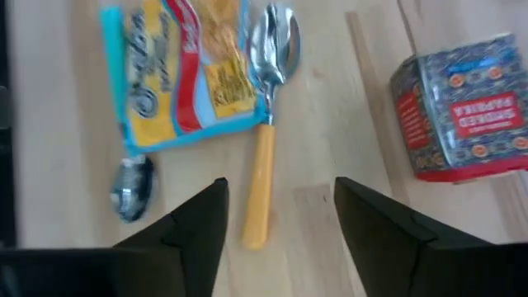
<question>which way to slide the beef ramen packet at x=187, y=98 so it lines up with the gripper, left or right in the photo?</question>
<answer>right</answer>
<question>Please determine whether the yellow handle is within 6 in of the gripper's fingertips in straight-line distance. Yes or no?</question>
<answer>yes</answer>
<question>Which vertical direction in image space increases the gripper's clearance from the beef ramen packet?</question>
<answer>down</answer>
